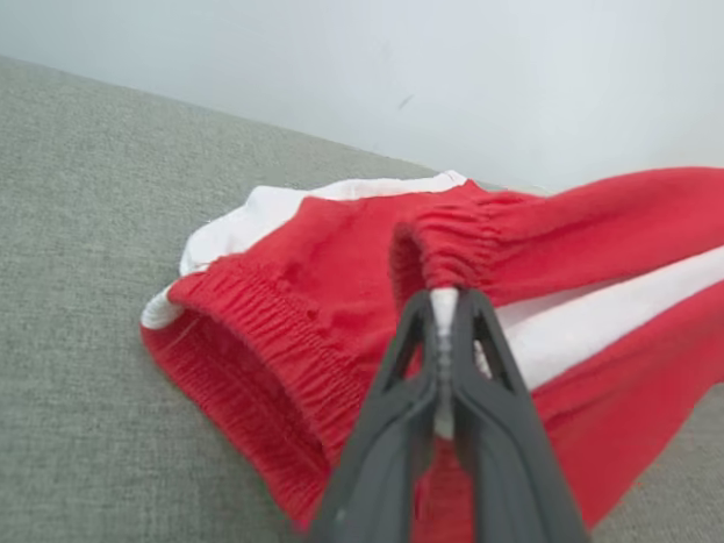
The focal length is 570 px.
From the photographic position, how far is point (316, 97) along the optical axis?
0.547 meters

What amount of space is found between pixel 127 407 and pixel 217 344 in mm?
32

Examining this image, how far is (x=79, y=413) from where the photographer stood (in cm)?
16.2

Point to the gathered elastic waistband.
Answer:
[444, 247]

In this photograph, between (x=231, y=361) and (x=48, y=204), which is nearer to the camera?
(x=231, y=361)

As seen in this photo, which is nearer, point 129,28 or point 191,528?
point 191,528

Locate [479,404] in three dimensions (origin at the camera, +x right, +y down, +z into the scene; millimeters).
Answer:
(16, 18, 76)

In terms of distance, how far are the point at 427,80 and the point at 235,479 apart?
1.571 feet

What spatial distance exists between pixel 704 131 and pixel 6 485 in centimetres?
77.0

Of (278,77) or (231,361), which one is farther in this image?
(278,77)

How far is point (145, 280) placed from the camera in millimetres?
212

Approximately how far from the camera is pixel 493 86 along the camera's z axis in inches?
22.73

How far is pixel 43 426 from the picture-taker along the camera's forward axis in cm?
15.6

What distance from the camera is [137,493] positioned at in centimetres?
15.1

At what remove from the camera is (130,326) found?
193 mm

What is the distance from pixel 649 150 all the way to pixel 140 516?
0.695 meters

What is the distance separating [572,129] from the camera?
0.624 m

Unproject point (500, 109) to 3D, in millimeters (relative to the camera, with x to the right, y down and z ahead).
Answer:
(148, -174, 594)
